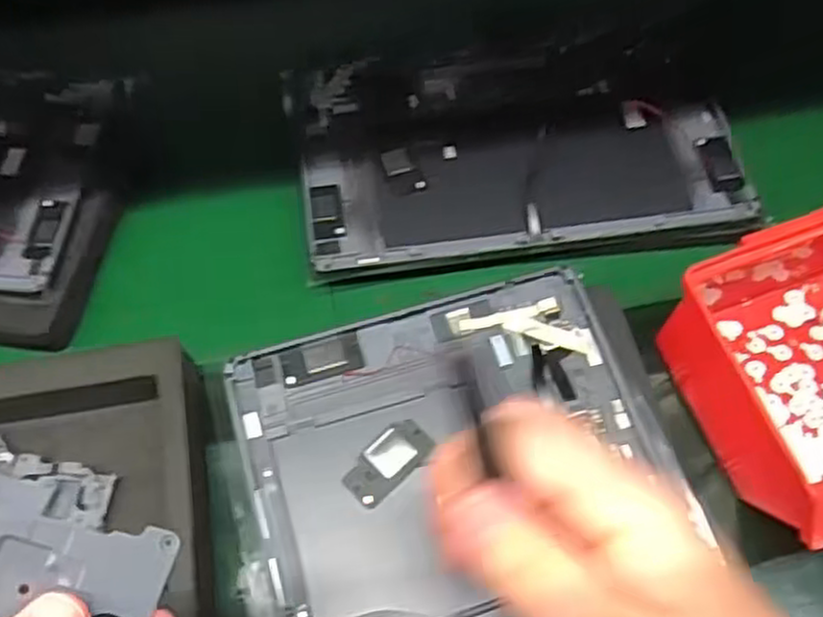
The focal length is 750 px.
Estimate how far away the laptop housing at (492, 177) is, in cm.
44.7
